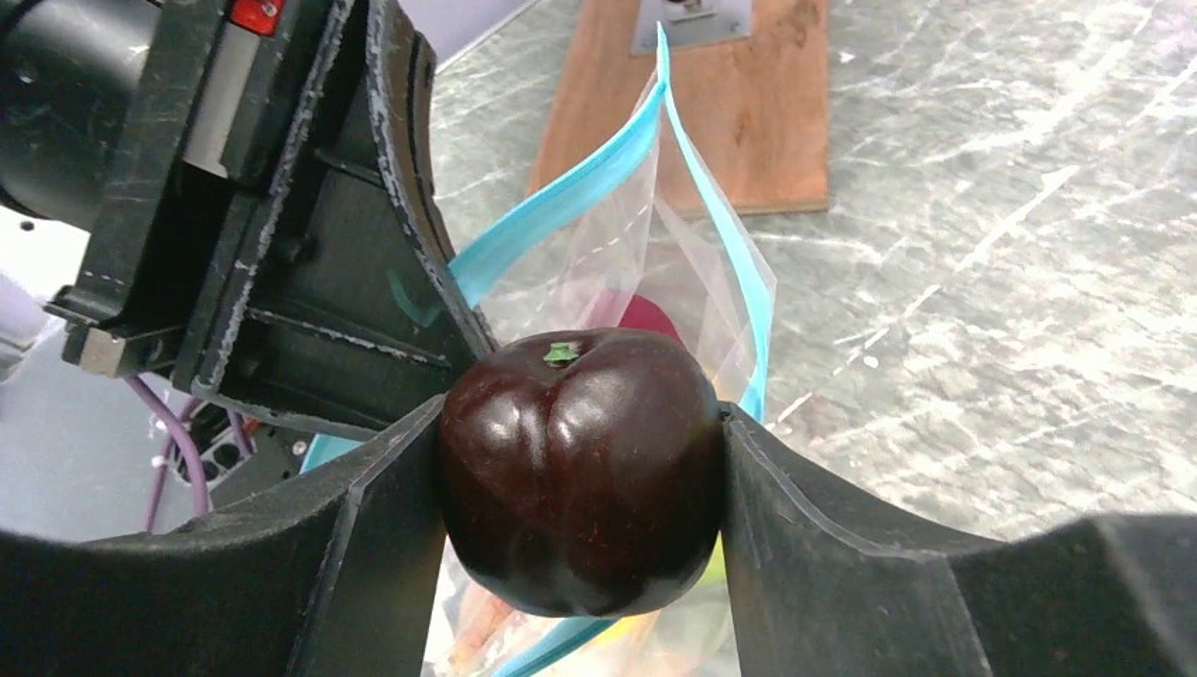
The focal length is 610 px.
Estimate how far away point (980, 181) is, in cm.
37.4
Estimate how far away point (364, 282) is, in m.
0.150
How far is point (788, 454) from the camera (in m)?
0.106
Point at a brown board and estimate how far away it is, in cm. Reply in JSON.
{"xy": [750, 83], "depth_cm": 46.1}
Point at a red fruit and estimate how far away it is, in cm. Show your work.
Location: (579, 447)
Endpoints: (438, 472), (723, 472)
Size in the image = 723 − 438 = 285 px
Real size ≈ 5.8 cm
Distance = focal length × real size / size in the image = 610 × 5.8 / 285 = 12.4 cm
